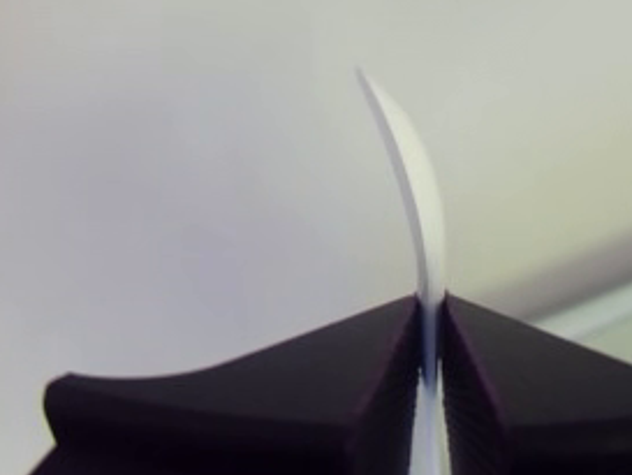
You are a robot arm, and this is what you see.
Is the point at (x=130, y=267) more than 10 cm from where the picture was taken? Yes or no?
Yes

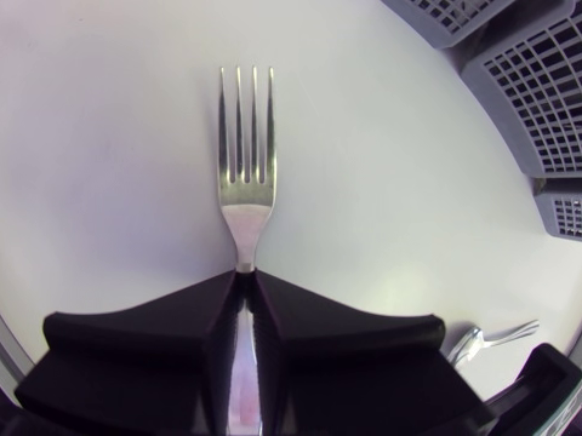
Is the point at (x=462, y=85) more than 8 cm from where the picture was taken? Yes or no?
Yes

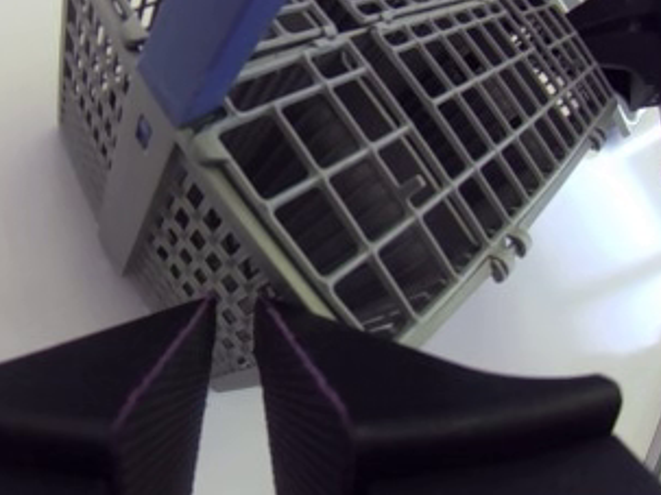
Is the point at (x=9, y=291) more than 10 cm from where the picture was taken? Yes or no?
Yes

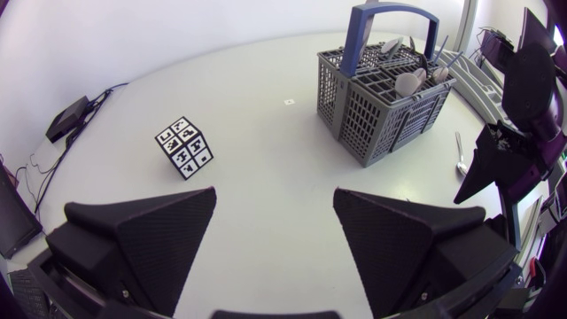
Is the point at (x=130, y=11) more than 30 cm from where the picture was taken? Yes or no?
Yes

